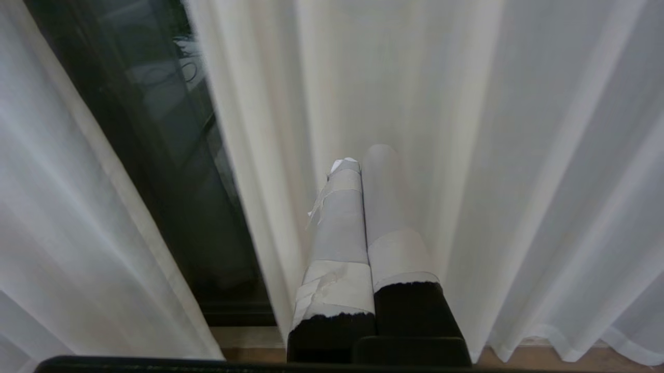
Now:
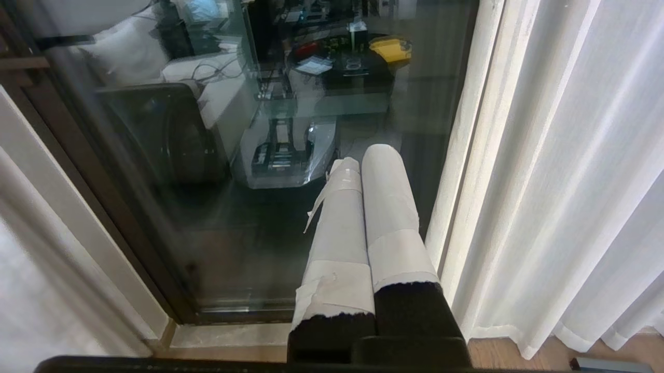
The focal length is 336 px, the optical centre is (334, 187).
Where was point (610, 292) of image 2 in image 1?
[488, 311]
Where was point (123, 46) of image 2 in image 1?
out of view
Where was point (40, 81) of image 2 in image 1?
out of view
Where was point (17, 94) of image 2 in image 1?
out of view
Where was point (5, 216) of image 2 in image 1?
out of view
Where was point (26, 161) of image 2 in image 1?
out of view
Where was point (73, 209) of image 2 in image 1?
out of view
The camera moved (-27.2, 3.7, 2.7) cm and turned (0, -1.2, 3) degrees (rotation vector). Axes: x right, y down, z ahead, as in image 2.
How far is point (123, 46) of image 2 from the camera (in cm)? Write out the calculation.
Match in image 1: out of view, so can't triangulate
Estimated depth ≈ 65.2 cm
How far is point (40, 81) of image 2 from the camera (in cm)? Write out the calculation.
Match in image 1: out of view, so can't triangulate
Estimated depth ≈ 66.5 cm
